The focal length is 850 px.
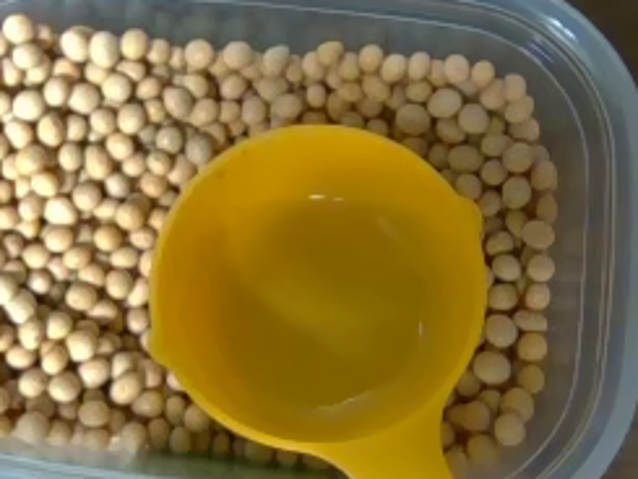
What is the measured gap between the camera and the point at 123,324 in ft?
0.625

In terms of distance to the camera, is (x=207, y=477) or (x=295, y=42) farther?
(x=295, y=42)

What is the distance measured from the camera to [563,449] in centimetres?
16.5

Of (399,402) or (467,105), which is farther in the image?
(467,105)

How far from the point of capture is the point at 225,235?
6.99 inches

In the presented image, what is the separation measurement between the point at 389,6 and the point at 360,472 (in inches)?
3.71

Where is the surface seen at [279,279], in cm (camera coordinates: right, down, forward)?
(-0.9, 0.9, 18.1)

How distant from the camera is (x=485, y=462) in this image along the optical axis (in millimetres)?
173

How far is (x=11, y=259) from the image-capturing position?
0.182 meters

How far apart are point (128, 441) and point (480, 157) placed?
0.099 metres

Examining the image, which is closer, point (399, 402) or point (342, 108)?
point (399, 402)

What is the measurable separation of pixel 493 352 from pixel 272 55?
82 mm

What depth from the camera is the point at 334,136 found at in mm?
174

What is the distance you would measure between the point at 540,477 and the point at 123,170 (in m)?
0.110

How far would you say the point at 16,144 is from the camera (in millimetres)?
182

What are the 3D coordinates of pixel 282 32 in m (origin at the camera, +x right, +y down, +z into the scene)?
(-0.009, -0.045, 0.189)

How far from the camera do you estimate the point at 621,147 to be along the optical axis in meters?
0.171

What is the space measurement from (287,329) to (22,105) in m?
0.076

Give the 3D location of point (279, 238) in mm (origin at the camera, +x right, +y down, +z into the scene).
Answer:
(-9, 0, 182)

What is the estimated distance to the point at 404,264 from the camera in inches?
7.08

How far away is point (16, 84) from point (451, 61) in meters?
0.095
